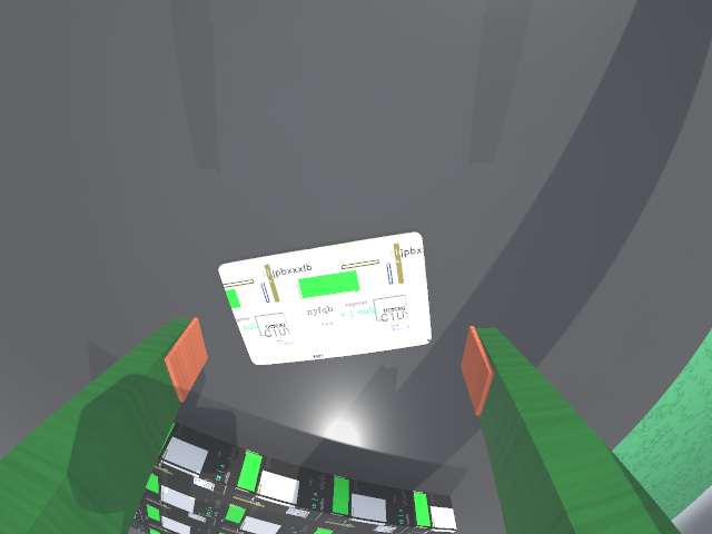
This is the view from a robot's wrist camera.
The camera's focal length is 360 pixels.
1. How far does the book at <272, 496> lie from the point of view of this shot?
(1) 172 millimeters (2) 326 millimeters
1
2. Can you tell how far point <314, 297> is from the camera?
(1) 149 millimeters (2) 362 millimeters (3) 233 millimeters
1
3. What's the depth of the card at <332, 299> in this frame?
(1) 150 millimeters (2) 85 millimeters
1
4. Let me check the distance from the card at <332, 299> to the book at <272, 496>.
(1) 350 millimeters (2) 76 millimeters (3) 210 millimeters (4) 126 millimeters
4
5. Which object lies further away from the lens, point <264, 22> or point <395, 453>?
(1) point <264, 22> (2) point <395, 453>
2
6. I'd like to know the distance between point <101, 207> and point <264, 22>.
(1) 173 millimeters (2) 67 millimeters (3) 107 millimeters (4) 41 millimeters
3
